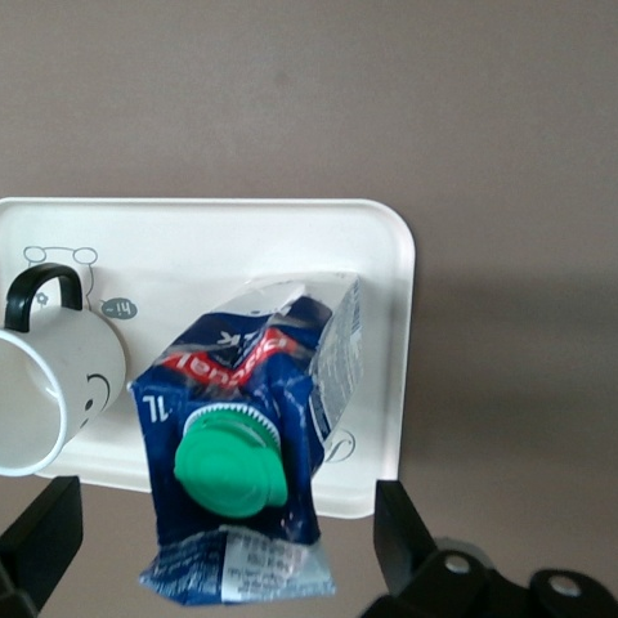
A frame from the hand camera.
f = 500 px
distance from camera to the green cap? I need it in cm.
Roughly 14.0 centimeters

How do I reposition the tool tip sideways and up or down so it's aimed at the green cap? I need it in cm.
Left: 0.0 centimeters, then up: 2.1 centimeters

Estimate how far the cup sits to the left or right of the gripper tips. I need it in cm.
Left: 16.6 centimeters

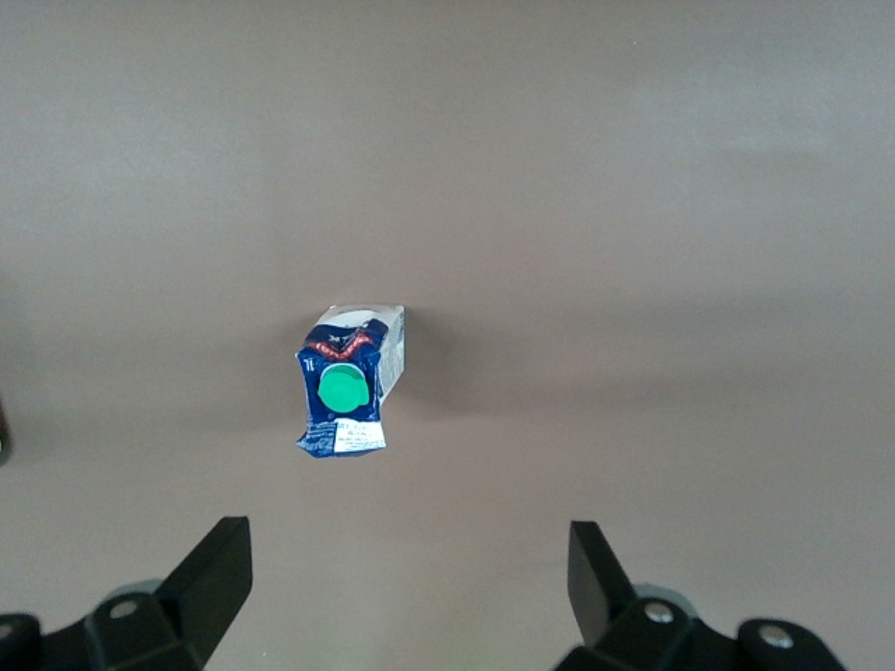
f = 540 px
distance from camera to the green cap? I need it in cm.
Roughly 37.2 centimeters

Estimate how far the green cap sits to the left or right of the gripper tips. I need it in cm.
Left: 6.1 centimeters

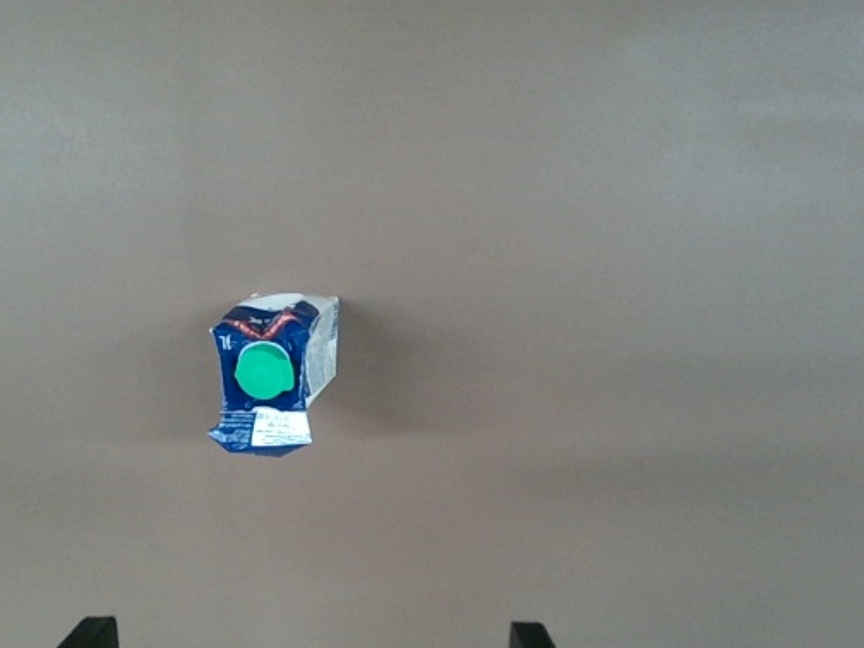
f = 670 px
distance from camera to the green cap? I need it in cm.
Roughly 38.9 centimeters

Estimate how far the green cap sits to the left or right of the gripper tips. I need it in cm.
Left: 4.4 centimeters

